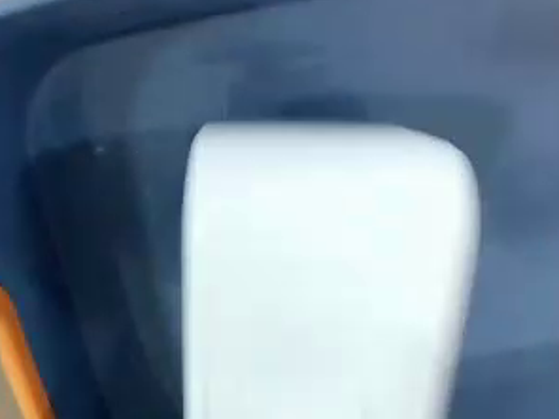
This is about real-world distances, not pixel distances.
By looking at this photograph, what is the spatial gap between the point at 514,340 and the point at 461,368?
21 millimetres

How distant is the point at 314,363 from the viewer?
11.3 centimetres

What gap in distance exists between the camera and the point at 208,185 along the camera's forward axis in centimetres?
10.9

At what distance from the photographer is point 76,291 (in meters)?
0.209

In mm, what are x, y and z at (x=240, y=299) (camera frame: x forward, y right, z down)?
(112, -6, 15)

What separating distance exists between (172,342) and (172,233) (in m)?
0.037

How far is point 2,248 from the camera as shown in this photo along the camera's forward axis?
6.70 inches

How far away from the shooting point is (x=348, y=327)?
0.112 m

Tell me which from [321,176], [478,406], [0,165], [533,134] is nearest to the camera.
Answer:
[321,176]

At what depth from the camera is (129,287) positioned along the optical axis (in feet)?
0.691

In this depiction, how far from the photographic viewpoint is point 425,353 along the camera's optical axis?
0.113 meters

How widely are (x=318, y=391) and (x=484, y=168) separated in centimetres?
11.6

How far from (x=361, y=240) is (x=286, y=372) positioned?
0.026 metres

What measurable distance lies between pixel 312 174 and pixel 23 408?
10.4 centimetres

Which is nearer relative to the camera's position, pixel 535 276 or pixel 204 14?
pixel 204 14

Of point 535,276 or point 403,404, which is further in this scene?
point 535,276

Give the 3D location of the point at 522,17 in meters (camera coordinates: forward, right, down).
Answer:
(0.192, 0.072, -0.059)

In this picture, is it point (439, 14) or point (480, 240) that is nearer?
point (439, 14)

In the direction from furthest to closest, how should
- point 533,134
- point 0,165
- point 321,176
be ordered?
point 533,134 > point 0,165 > point 321,176

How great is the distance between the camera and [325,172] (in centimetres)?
10.9

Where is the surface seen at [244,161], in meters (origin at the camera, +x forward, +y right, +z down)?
(0.109, -0.006, -0.008)

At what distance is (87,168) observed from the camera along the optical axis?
200 mm

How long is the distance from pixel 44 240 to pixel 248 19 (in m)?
0.089
